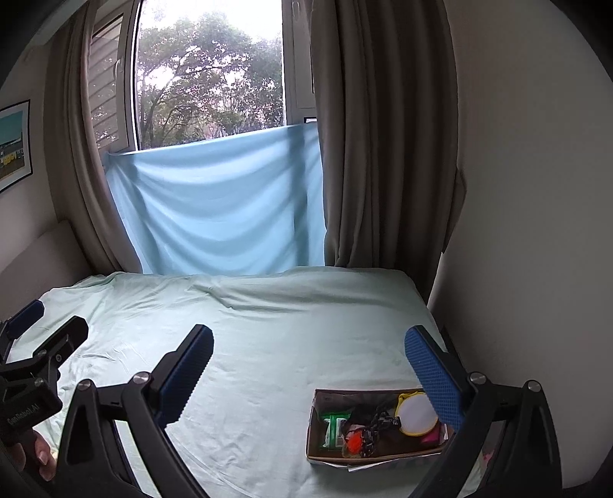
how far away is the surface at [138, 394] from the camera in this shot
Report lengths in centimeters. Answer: 6.1 cm
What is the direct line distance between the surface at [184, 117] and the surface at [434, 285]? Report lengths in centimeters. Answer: 152.9 cm
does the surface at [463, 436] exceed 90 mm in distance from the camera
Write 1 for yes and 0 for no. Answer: 0
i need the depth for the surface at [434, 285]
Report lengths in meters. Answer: 1.075 m
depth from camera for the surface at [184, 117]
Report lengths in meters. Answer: 0.895 m
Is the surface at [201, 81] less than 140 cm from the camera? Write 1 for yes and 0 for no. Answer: 1
